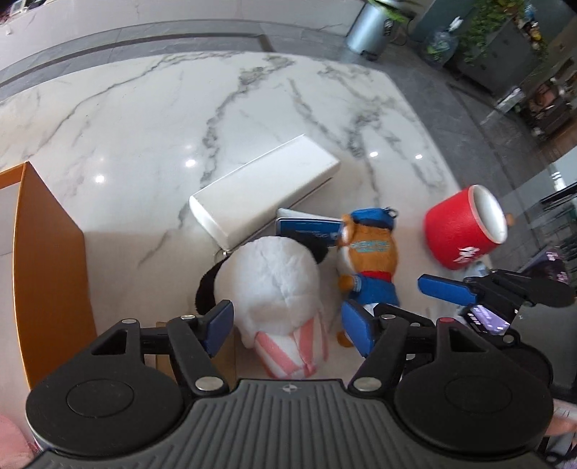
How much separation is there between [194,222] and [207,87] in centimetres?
20.5

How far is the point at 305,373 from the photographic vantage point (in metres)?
0.166

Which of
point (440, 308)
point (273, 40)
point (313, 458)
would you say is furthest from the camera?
point (273, 40)

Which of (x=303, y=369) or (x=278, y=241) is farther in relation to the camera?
(x=278, y=241)

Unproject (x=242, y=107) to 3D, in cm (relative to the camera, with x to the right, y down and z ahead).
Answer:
(-5.9, -17.4, 31.4)

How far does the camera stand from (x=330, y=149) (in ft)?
1.081

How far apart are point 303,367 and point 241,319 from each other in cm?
5.3

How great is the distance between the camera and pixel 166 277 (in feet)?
0.708

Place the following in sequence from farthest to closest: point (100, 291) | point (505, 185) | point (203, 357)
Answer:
1. point (505, 185)
2. point (100, 291)
3. point (203, 357)

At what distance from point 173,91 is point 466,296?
1.293ft

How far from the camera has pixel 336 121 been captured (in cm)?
35.6

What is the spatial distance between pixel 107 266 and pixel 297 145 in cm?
22.7

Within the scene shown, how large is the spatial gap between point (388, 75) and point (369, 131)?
1.337m

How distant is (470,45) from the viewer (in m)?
1.477

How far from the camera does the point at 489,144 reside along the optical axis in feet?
4.945

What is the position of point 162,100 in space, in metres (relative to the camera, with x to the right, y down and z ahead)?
(-0.162, -0.181, 0.283)

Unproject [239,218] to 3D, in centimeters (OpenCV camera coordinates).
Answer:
(-4.1, -1.9, 22.3)

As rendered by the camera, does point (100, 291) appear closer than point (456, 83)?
Yes

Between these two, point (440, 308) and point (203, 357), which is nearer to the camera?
point (203, 357)

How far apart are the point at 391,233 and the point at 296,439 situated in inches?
8.83

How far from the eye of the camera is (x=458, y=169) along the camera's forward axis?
3.791 feet

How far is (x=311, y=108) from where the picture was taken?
35.1 cm

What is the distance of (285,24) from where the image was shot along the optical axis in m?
1.216
